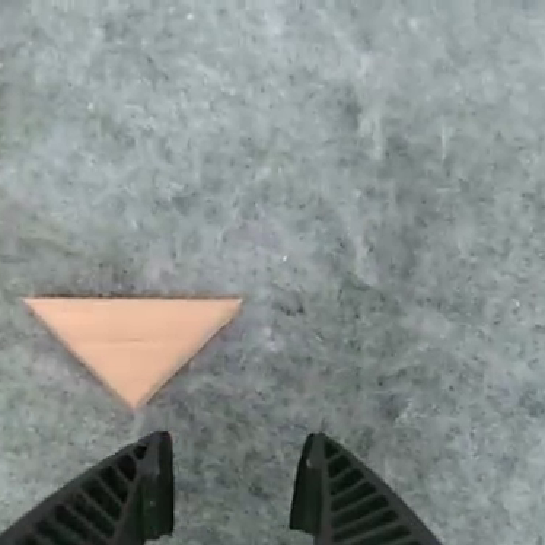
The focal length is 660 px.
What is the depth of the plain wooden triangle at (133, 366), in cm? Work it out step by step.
Physical size: about 2.5 cm
Edge pixels: (133, 298), (133, 407)
Apparent size = 407 - 298 = 109 px
Depth = focal length * physical size / apparent size = 660 * 2.5 / 109 = 15.1 cm
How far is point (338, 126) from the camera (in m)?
0.170
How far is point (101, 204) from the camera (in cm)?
15.9
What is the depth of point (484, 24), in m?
0.181
